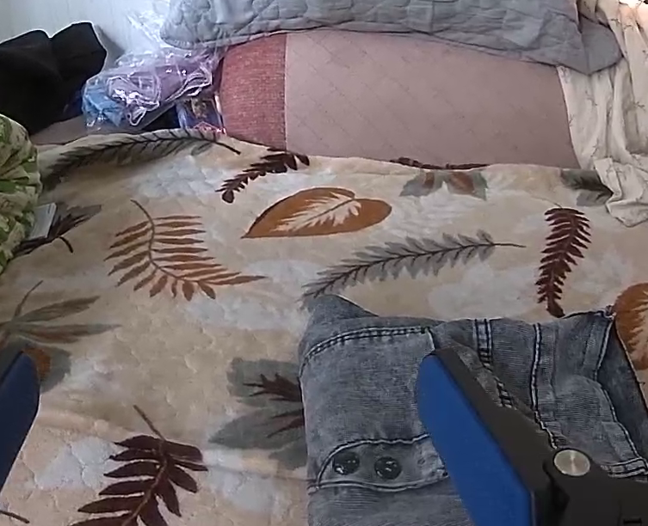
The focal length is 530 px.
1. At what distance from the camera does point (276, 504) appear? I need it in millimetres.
Approximately 302 millimetres.
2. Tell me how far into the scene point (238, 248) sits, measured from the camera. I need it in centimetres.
The depth is 53.9 centimetres.
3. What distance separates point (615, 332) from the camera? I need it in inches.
Depth: 14.3 inches.
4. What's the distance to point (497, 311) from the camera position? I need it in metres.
The depth is 0.474 metres.
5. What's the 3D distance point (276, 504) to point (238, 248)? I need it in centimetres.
29.5 centimetres
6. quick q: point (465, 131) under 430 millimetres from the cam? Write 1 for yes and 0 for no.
0
